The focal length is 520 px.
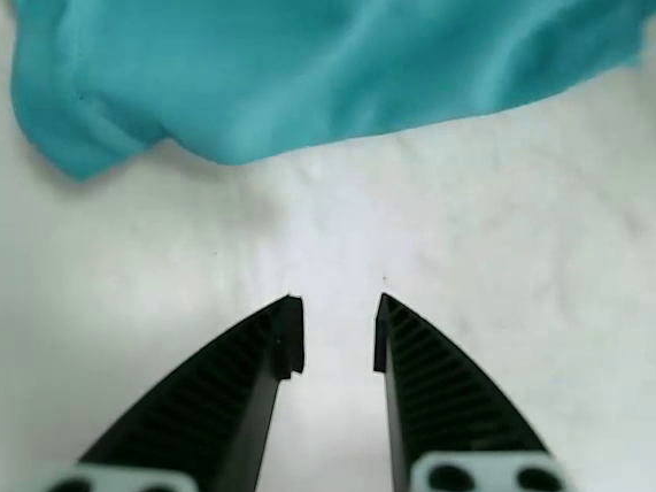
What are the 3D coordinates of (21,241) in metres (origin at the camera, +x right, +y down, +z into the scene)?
(-0.098, -0.001, 0.167)

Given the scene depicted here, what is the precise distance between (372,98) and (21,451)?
7.33 inches

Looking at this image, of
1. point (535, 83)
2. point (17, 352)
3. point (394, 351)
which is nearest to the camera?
point (394, 351)

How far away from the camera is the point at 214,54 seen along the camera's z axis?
127mm

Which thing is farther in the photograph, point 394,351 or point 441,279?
point 441,279

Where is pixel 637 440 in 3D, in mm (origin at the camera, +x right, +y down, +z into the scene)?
(111, 70, 188)

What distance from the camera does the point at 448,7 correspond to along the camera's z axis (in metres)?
0.134

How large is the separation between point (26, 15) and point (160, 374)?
0.118 meters

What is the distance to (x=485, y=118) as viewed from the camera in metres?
0.148

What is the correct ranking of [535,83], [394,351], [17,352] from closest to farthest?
[394,351] < [535,83] < [17,352]

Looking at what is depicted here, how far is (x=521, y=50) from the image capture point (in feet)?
0.449

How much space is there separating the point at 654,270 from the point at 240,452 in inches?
5.55

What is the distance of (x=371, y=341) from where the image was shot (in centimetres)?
17.7

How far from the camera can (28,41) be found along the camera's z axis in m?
0.125

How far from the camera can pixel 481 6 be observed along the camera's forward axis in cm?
13.3

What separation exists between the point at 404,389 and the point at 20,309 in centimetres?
14.2

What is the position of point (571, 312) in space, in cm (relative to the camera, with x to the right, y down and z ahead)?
(7.9, 2.1, 17.0)

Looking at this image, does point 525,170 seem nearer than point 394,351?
No

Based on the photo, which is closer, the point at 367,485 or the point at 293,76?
the point at 293,76

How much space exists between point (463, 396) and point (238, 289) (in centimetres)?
9.3

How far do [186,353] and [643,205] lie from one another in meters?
0.154

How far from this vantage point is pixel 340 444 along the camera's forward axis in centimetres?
19.4

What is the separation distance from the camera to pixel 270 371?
0.373ft
